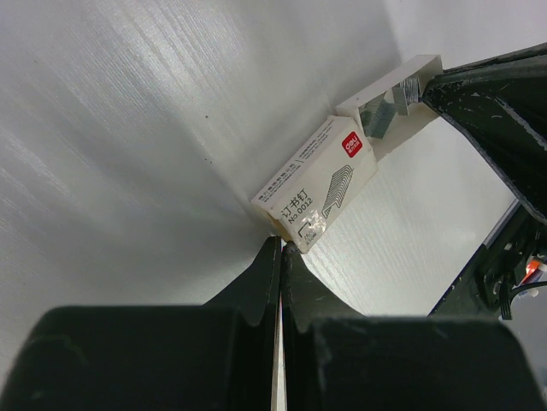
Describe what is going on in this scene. A small white staple box lies on a pale surface with a faint wood grain, its inner tray slid partly out of the sleeve to show metal staples. Black gripper fingers reach in from the bottom edge, and another black, pointed tool touches the tray from the upper right.
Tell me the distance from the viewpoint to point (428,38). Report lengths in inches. 6.8 inches
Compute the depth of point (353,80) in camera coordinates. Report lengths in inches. 6.0 inches
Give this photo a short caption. Opened staple box between black grippers
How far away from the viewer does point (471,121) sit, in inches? 5.9 inches
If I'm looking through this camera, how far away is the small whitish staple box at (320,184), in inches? 5.3 inches
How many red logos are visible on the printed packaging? There is one red logo.
